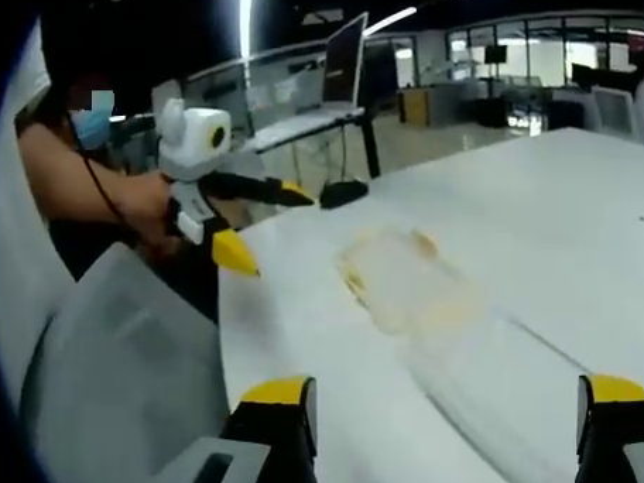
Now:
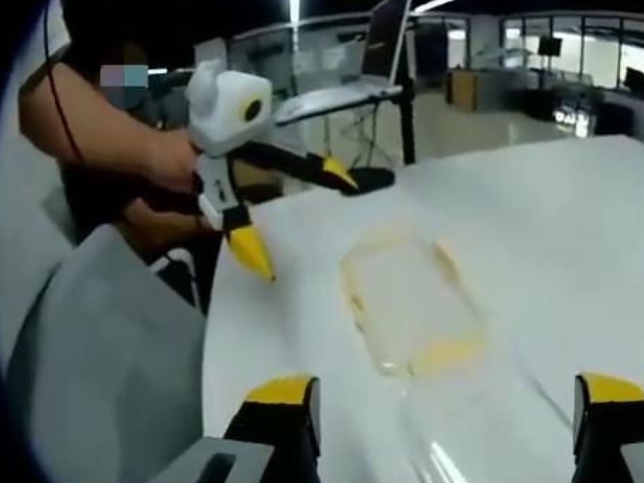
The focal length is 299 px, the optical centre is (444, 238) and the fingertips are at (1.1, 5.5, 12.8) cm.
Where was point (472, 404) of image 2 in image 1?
[469, 345]
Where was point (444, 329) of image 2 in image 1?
[435, 295]
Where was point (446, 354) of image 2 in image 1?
[440, 312]
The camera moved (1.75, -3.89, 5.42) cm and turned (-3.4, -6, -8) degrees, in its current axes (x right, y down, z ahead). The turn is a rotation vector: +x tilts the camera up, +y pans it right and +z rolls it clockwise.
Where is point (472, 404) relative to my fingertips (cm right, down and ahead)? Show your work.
Match in image 1: (469, 345)
Lens distortion: too large to triangulate
Estimated depth ≈ 19.6 cm
Right of the camera ≈ 2.0 cm
Down from the camera ≈ 12.3 cm
From the fingertips = (right, down, depth) - fingertips = (2.0, 12.3, 19.6) - (1.1, 5.5, 12.8) = (0.9, 6.8, 6.8) cm
Would the fingertips close on that exact spot? no
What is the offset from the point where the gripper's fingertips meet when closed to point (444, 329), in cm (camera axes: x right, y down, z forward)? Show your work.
Match in image 1: (435, 295)
Lens distortion: small
Corrected for the turn = (435, 295) rotated by (3.4, 6, 8) degrees = (460, 277)
Parallax in y = 277 - 329 = -52 px
Pixels from centre = 277 - 238 = 39 px
Depth = (focal length · move down - pixels from centre · move ahead) / parallax = (299 · (-3.89) - 39 · 5.42) / (-52) = (-1163.11 - 211.38) / (-52) = -1374.49 / (-52) = 26.4 cm
Right of the camera ≈ -0.1 cm
Down from the camera ≈ 8.4 cm
From the fingertips = (right, down, depth) - fingertips = (-0.1, 8.4, 26.4) - (1.1, 5.5, 12.8) = (-1.2, 2.9, 13.6) cm
Would the fingertips close on that exact spot? no
